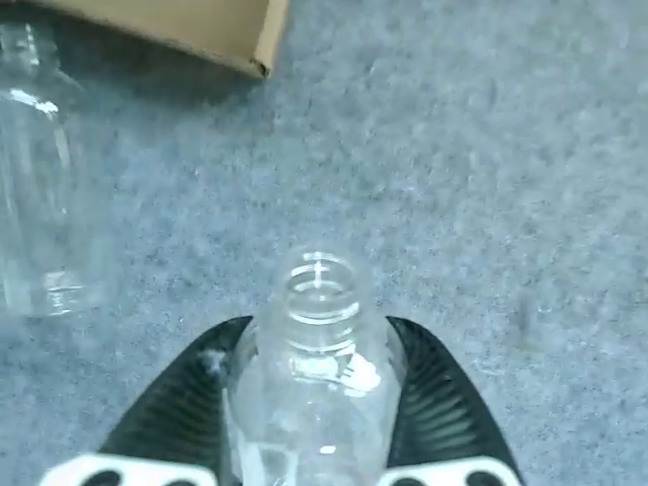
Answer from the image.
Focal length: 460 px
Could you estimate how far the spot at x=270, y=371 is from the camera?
0.112 meters
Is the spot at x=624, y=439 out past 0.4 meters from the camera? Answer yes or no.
no
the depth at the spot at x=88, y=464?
0.072 meters
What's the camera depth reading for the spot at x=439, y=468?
0.076 meters
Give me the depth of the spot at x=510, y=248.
0.228 meters
